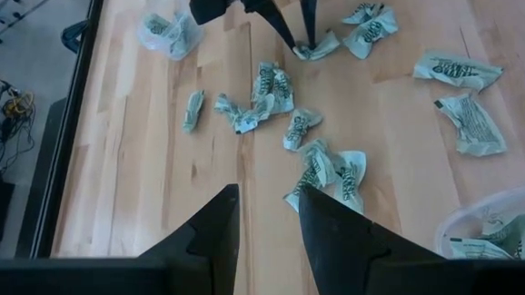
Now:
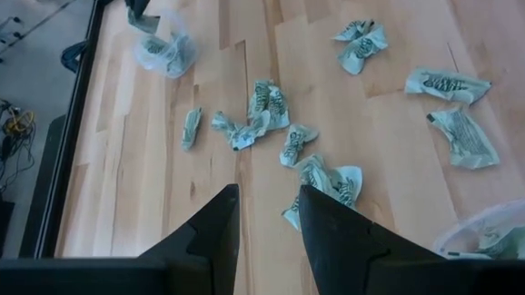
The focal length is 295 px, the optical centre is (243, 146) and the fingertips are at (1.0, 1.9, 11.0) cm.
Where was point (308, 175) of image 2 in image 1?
[311, 159]
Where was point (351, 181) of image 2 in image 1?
[354, 167]
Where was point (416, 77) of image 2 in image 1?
[425, 62]
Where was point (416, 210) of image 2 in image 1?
[419, 195]
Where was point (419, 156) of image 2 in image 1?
[424, 143]
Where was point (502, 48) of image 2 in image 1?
[517, 33]
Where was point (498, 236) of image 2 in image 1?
[502, 223]
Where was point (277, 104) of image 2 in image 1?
[282, 88]
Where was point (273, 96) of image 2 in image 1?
[278, 80]
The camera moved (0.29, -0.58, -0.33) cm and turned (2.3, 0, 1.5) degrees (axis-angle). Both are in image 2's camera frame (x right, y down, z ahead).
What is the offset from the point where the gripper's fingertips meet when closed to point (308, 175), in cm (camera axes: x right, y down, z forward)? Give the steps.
In image 1: (311, 159)
Lens distortion: small
With the camera's turn undone = (311, 159) rotated by (-2.3, 0, -1.5) degrees = (312, 169)
Parallax in y = 169 − 175 = -6 px, too small to triangulate
Estimated depth ≈ 28.6 cm
Right of the camera = (x − centre x) × depth / focal length = (308 − 243) × 28.6 / 295 = 6.3 cm
Down from the camera = (y − centre y) × depth / focal length = (175 − 146) × 28.6 / 295 = 2.8 cm
Offset = (right, down, depth) − fingertips = (6.3, 2.8, 28.6) − (1.0, 1.9, 11.0) = (5.3, 0.9, 17.6) cm
Between the fingers? no
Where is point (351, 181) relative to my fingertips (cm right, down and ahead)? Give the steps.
In image 1: (354, 167)
Lens distortion: small
With the camera's turn undone = (354, 167) rotated by (-2.3, 0, -1.5) degrees = (355, 176)
Parallax in y = 176 − 181 = -5 px, too small to triangulate
Estimated depth ≈ 26.1 cm
Right of the camera = (x − centre x) × depth / focal length = (351 − 243) × 26.1 / 295 = 9.6 cm
Down from the camera = (y − centre y) × depth / focal length = (181 − 146) × 26.1 / 295 = 3.1 cm
Offset = (right, down, depth) − fingertips = (9.6, 3.1, 26.1) − (1.0, 1.9, 11.0) = (8.6, 1.2, 15.1) cm
Between the fingers? no
